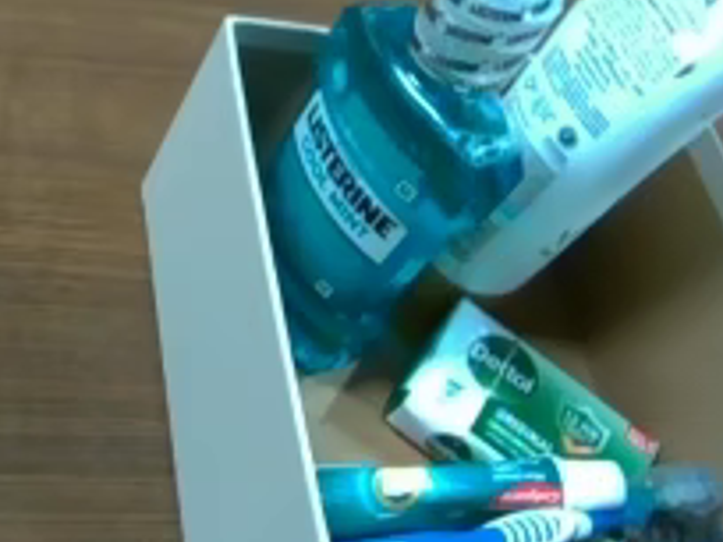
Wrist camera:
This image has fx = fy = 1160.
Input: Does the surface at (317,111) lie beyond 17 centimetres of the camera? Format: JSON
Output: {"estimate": true}
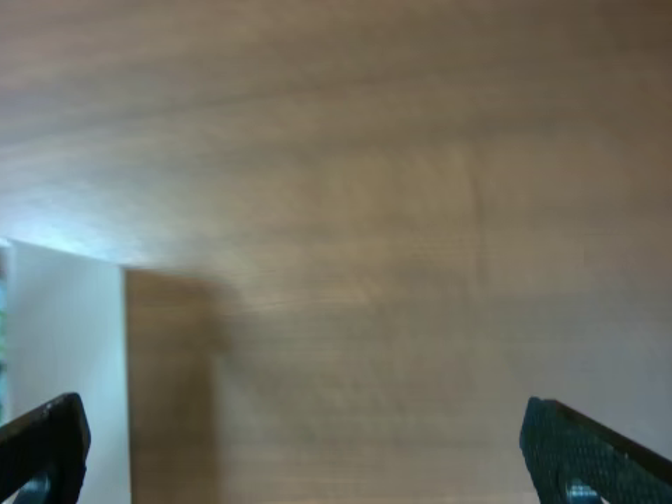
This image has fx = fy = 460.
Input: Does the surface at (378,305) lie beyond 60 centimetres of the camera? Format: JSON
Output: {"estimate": false}
